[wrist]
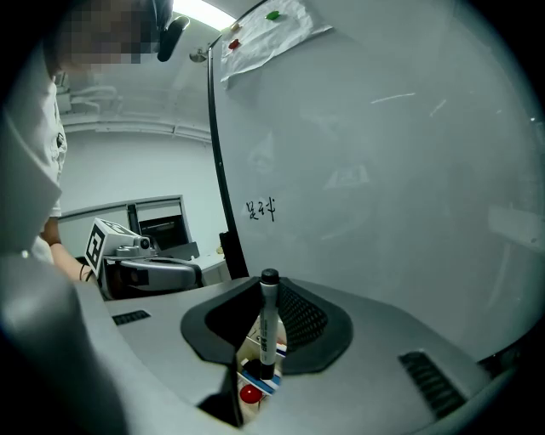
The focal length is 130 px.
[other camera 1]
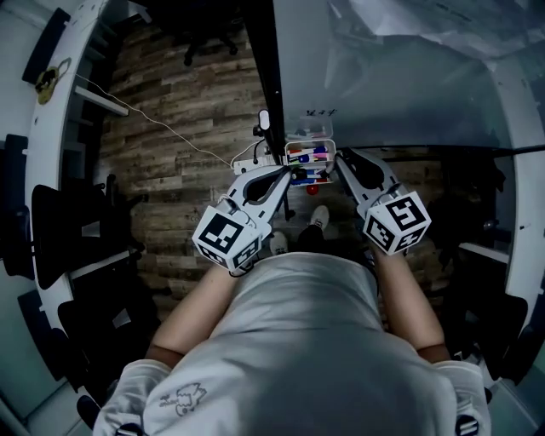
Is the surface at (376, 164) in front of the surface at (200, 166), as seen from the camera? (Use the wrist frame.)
yep
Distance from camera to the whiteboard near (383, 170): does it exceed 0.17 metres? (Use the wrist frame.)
nope
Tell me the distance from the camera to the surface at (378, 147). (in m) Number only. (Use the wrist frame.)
0.085
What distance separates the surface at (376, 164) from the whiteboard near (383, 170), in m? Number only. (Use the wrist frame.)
0.008
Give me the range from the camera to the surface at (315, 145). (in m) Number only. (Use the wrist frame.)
0.117
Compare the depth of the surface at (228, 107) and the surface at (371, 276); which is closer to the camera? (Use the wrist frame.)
surface at (371, 276)
